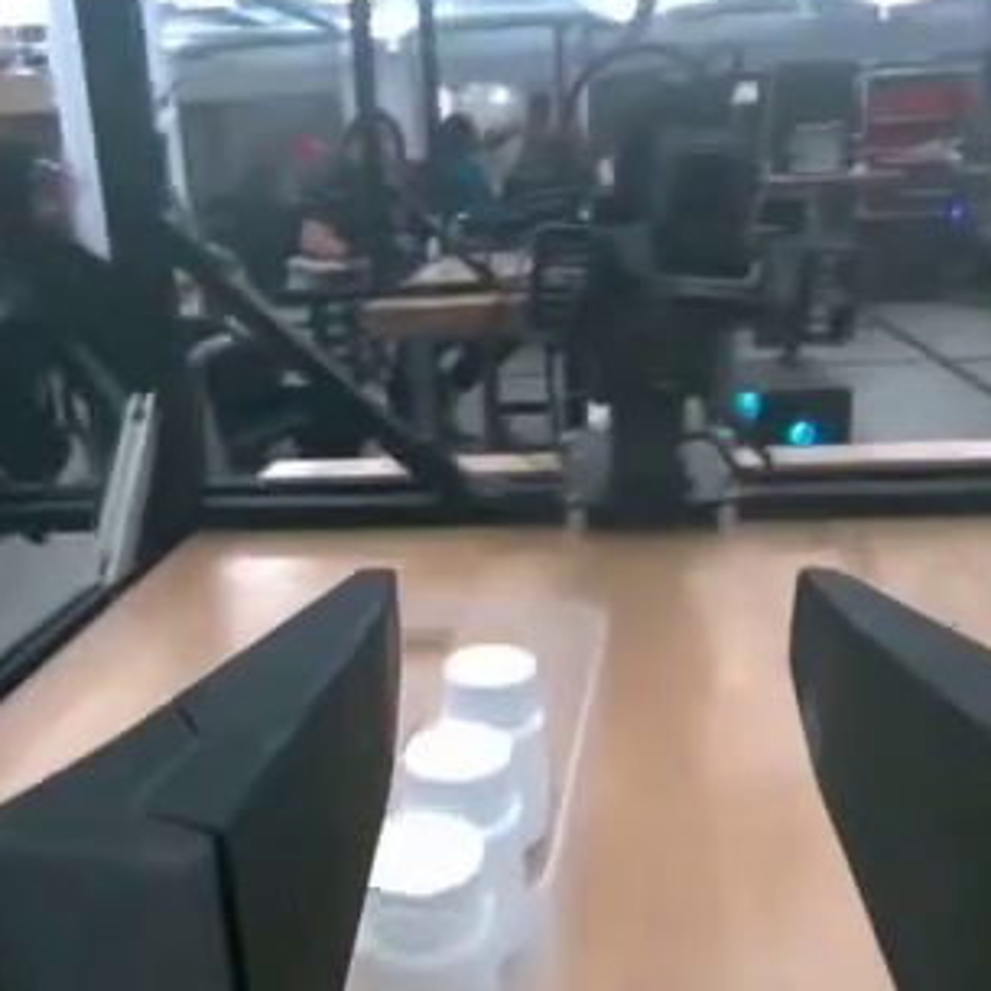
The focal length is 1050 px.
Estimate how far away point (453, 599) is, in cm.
66.7
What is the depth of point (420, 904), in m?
0.28
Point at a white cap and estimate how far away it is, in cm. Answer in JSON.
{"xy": [492, 670], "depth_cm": 38.7}
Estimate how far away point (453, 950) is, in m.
0.28
